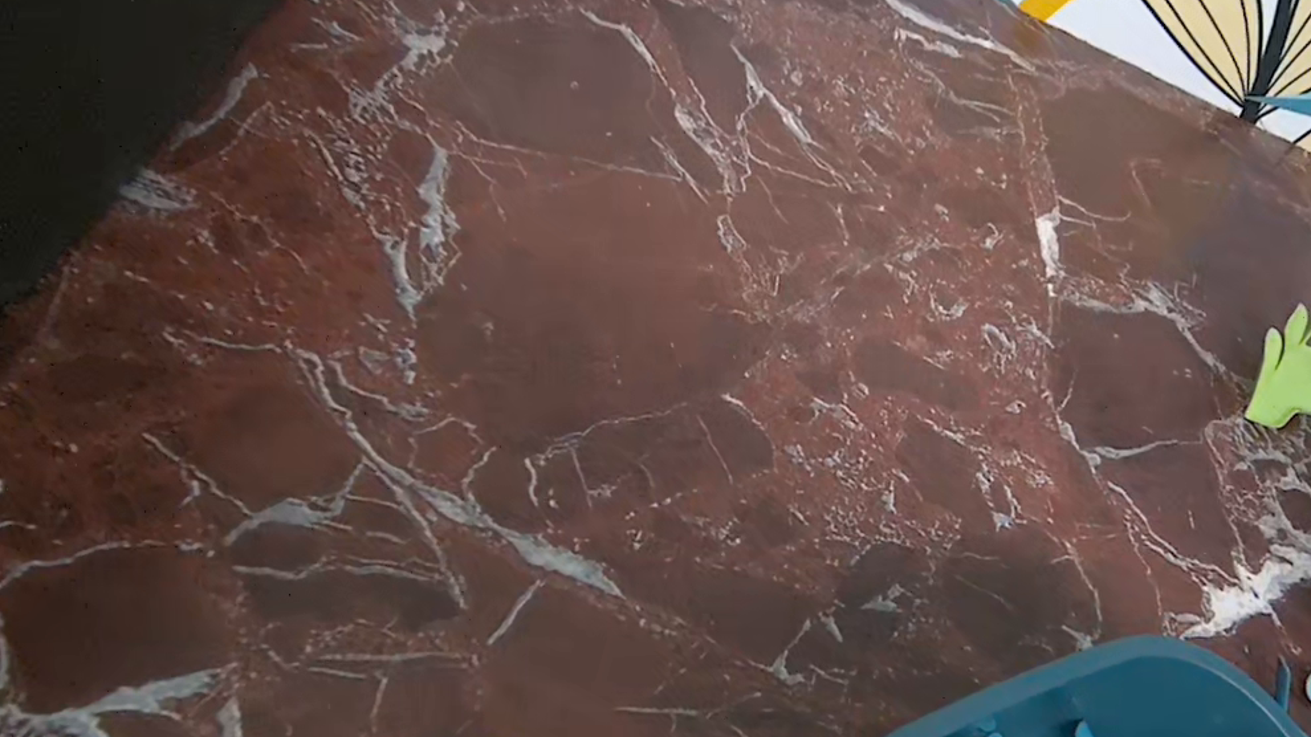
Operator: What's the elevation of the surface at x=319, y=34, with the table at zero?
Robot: About 0.000 meters
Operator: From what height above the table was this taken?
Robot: About 0.252 meters
